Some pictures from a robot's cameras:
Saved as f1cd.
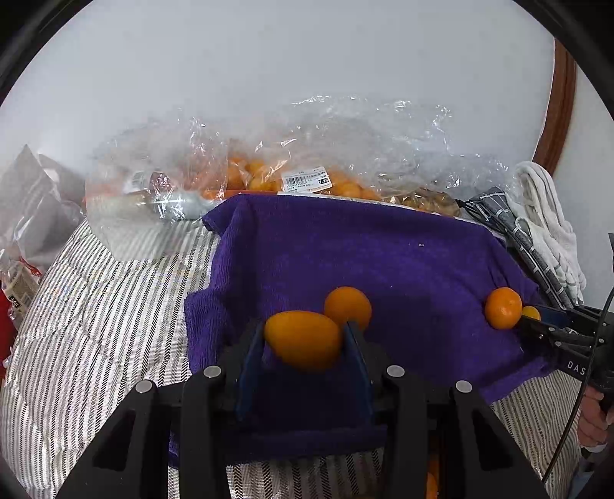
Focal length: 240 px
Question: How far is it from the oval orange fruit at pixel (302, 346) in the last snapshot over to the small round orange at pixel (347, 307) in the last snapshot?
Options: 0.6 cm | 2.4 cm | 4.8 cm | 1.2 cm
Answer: 4.8 cm

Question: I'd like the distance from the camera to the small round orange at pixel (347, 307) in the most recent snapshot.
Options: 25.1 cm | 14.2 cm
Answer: 14.2 cm

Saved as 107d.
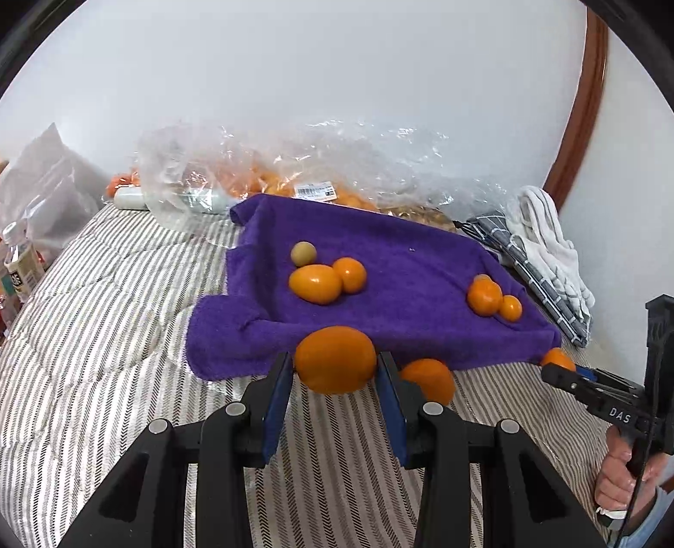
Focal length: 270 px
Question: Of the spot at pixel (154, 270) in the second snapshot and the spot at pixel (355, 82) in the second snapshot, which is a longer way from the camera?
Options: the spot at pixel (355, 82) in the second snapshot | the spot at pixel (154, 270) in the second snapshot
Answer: the spot at pixel (355, 82) in the second snapshot

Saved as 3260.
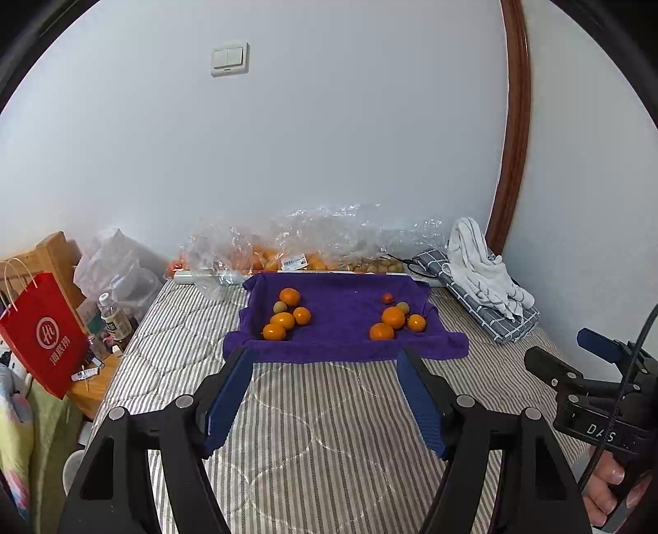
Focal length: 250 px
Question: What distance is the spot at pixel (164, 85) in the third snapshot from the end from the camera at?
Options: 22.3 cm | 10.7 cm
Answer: 22.3 cm

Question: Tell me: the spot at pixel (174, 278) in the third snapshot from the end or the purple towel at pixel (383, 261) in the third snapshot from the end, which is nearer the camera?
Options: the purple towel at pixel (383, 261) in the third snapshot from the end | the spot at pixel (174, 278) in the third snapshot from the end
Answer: the spot at pixel (174, 278) in the third snapshot from the end

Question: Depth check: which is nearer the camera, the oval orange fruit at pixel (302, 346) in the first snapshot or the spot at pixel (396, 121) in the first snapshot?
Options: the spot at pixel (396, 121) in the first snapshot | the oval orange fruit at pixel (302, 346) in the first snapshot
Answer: the oval orange fruit at pixel (302, 346) in the first snapshot

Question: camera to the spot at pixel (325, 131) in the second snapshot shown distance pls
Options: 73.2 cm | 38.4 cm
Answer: 38.4 cm

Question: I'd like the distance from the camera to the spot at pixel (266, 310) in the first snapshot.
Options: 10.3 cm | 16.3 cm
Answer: 16.3 cm

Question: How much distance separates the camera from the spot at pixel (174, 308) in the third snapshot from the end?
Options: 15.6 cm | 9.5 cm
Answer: 15.6 cm

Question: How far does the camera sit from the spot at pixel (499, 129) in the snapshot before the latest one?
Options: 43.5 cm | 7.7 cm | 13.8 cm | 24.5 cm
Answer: 43.5 cm

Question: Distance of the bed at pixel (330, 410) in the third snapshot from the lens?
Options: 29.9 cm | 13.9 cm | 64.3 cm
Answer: 29.9 cm

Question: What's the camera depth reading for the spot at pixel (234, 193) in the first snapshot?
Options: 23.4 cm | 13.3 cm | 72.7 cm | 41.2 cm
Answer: 23.4 cm

